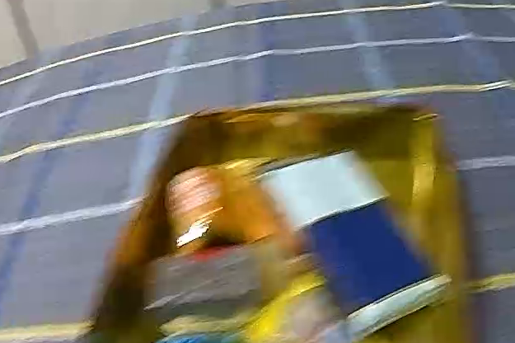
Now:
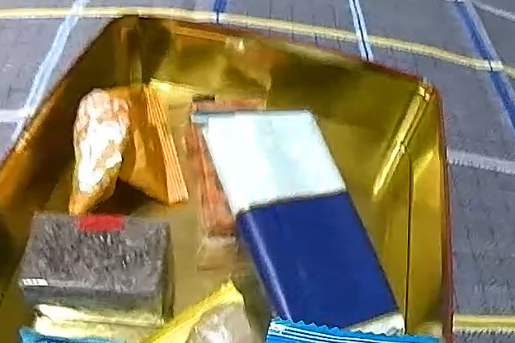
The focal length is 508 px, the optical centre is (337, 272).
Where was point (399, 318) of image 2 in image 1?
[436, 279]
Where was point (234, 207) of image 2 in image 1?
[299, 227]
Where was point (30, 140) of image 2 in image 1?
[140, 217]
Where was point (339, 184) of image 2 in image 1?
[376, 196]
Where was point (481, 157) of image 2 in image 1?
[496, 157]
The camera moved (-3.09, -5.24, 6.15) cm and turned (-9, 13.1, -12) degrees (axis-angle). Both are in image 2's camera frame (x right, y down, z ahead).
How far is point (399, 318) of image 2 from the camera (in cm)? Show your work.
Match in image 1: (436, 279)
Lens distortion: small
With the camera's turn undone = (436, 279) rotated by (9, -13.1, 12) degrees = (324, 208)
Shift in y = 208 − 318 = -110 px
Pixels from centre = 208 − 272 = -64 px
Depth = (focal length × move down − pixels from centre × move ahead) ÷ shift = (508 × (-5.24) − (-64) × 6.15) ÷ (-110) = (-2661.92 − (-393.6)) ÷ (-110) = -2268.32 ÷ (-110) = 20.6 cm
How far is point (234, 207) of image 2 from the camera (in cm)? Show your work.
Match in image 1: (299, 227)
Lens distortion: small
With the camera's turn undone = (299, 227) rotated by (9, -13.1, 12) degrees = (196, 121)
Shift in y = 121 − 207 = -86 px
Pixels from centre = 121 − 272 = -151 px
Depth = (focal length × move down − pixels from centre × move ahead) ÷ shift = (508 × (-5.24) − (-151) × 6.15) ÷ (-86) = (-2661.92 − (-928.65)) ÷ (-86) = -1733.27 ÷ (-86) = 20.2 cm
